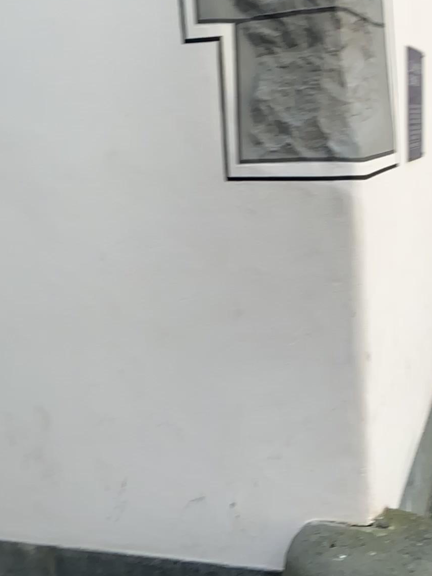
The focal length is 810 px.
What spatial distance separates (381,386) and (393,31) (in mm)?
825

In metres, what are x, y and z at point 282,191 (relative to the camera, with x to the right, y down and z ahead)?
(0.13, -0.19, 1.64)

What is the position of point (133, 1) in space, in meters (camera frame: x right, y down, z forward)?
(-0.17, -0.59, 1.70)

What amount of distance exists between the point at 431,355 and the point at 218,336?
861 mm

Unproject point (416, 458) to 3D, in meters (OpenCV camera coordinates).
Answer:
(0.66, 0.56, 2.64)

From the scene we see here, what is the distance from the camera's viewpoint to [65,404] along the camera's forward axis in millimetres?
2014

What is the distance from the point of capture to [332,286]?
1632 mm

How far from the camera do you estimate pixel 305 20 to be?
5.11 ft

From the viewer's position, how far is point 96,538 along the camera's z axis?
2.04 metres

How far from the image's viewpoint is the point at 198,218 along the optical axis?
1739 mm

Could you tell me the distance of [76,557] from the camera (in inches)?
82.2

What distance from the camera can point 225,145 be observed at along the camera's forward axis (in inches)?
65.8

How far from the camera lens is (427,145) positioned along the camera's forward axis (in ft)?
7.45

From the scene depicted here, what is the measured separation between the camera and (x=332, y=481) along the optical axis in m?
1.70

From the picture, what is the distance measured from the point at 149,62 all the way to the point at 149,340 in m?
0.61

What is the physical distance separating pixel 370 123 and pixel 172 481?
926 mm

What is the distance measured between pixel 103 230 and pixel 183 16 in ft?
1.64
